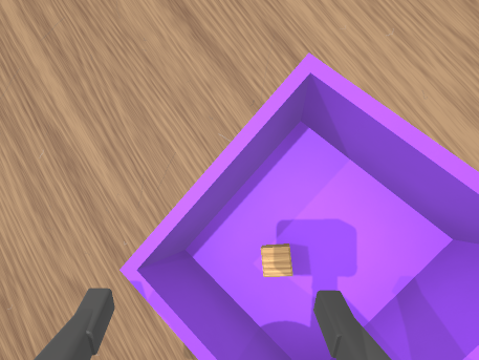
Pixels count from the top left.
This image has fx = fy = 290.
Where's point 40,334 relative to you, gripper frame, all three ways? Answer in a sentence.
The hand-frame displacement from the fingertips to point 40,334 is 15.0 cm to the left, 12.3 cm down and 7.9 cm forward.

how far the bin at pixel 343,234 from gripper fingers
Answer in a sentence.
Distance from the claw tips to the bin is estimated at 11.4 cm.

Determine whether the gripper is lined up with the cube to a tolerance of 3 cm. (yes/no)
no

